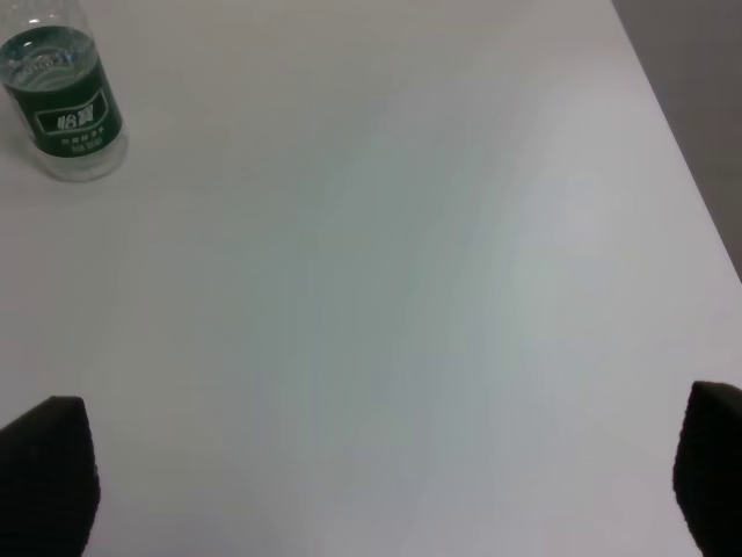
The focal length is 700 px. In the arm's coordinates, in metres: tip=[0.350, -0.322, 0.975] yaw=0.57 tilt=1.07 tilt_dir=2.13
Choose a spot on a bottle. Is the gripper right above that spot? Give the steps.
Bottle: at (52, 76)
Where the gripper would land: below the image
Gap right in the image ≈ -0.181 m
Gap up in the image ≈ 0.293 m
Image right, in the arm's axes = (cos(yaw), sin(yaw)) = (cos(0.57), sin(0.57)) = (0.842, 0.540)
Image up, in the arm's axes = (-sin(yaw), cos(yaw)) = (-0.540, 0.842)
Move = gap right × image right + gap up × image up = -0.181 × (0.842, 0.540) + 0.293 × (-0.540, 0.842) = (-0.311, 0.149) m
Target = tip + move = (0.350, -0.322) + (-0.311, 0.149) = (0.039, -0.173) m
Distance to move = √((-0.311)² + 0.149²) = 0.345 m
Lined up (within 0.02 m)? 0.345 ≥ 0.02, so no
